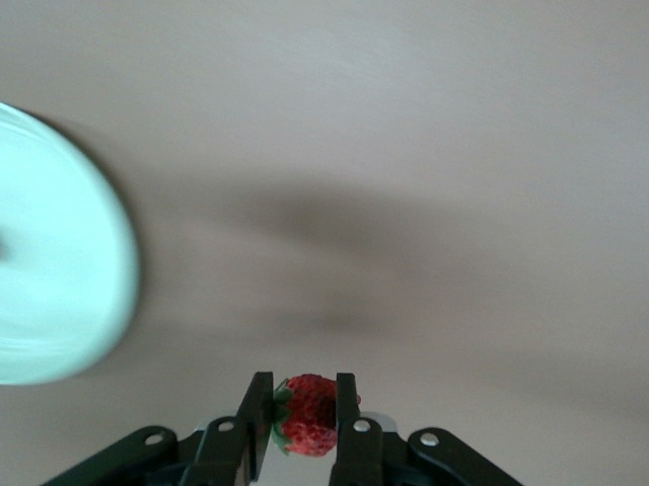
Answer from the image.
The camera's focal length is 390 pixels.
camera-to-surface at (323, 452) minus camera-to-surface at (361, 436)?
(A) 3.6 centimeters
(B) 10.7 centimeters
(C) 6.2 centimeters
(A) 3.6 centimeters

camera-to-surface at (463, 327) minus camera-to-surface at (335, 93)?
(A) 2.2 centimeters
(B) 4.4 centimeters
(C) 9.2 centimeters
(D) 18.9 centimeters
(B) 4.4 centimeters

camera-to-surface at (250, 314) minus camera-to-surface at (369, 87)?
(A) 6.6 centimeters
(B) 4.5 centimeters
(C) 3.1 centimeters
(B) 4.5 centimeters

From the camera's point of view, is the surface at (97, 433) more than 20 centimeters away?
(A) Yes
(B) No
(A) Yes

What's the spatial distance between the surface at (250, 314) and the surface at (463, 327)?
(A) 15.7 centimeters
(B) 23.6 centimeters
(A) 15.7 centimeters

